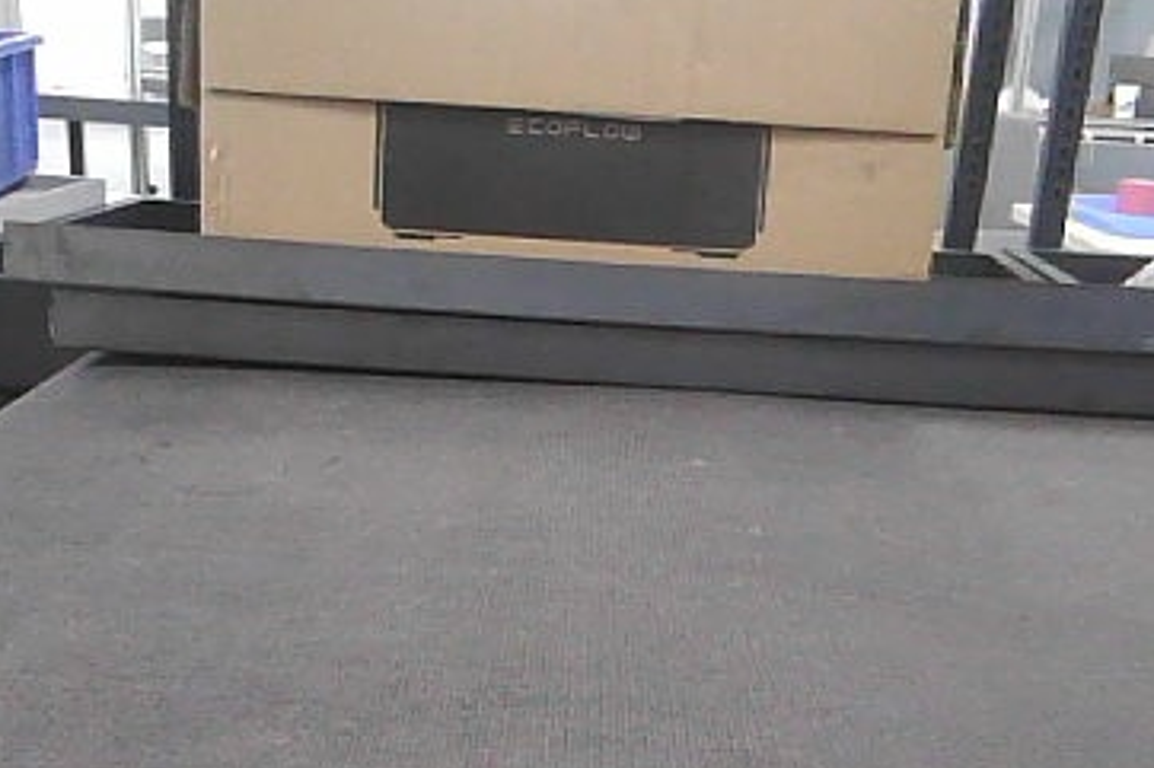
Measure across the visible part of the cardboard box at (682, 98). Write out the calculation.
Actual span ≈ 44.2 cm
Endpoints: (205, 98), (948, 98)
Span in pixels = 948 - 205 = 743 px
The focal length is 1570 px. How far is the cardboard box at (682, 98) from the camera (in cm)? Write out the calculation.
Depth = focal length · actual span / span in pixels = 1570 · 44.2 / 743 = 93.4 cm
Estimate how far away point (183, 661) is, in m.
0.56
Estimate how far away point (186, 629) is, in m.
0.59
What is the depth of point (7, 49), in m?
1.70
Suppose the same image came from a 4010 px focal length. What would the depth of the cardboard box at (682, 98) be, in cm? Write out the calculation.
Depth = focal length · actual span / span in pixels = 4010 · 44.2 / 743 = 238.5 cm
